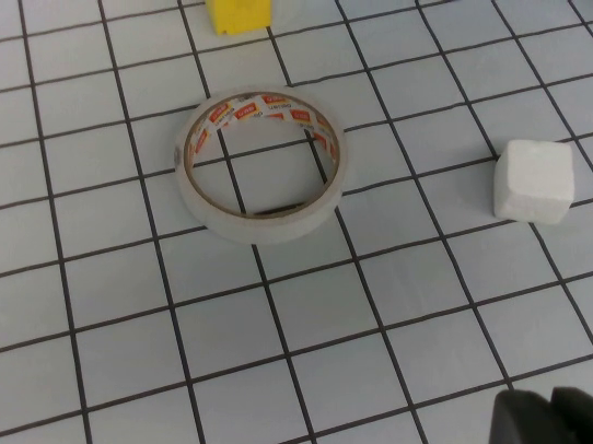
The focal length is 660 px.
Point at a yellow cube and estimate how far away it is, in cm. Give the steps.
Pixel: (240, 21)
Endpoints: (211, 17), (269, 17)
Apparent size = 269 - 211 = 58 px
Physical size ≈ 3.8 cm
Distance = focal length * physical size / apparent size = 660 * 3.8 / 58 = 43.2 cm
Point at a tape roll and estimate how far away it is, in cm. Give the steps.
Pixel: (257, 101)
Endpoints: (175, 165), (347, 165)
Apparent size = 347 - 175 = 172 px
Physical size ≈ 9.3 cm
Distance = focal length * physical size / apparent size = 660 * 9.3 / 172 = 35.7 cm
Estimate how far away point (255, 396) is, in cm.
32.1
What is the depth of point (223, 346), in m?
0.332
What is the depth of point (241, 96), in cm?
38.5
